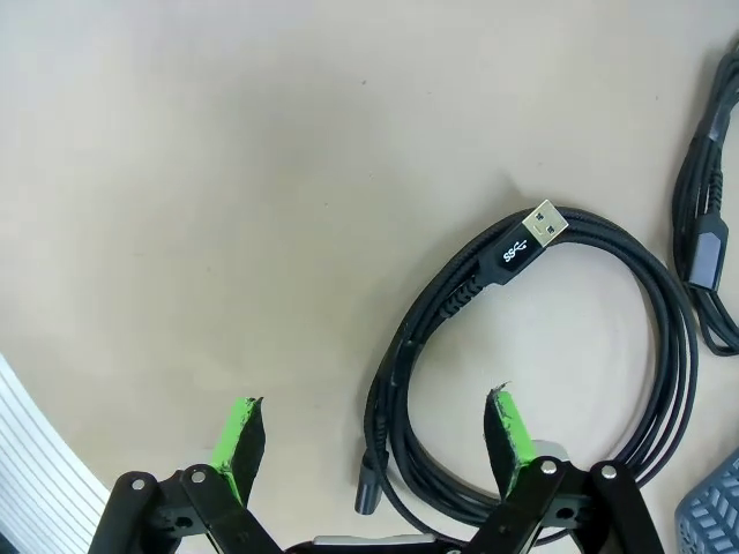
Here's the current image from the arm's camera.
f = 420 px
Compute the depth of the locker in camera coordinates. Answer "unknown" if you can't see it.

unknown

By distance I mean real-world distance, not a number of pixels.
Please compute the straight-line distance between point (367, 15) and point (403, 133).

They're about 0.053 metres apart.

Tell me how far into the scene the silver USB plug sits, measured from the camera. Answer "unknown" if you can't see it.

The camera is 0.136 metres from the silver USB plug.

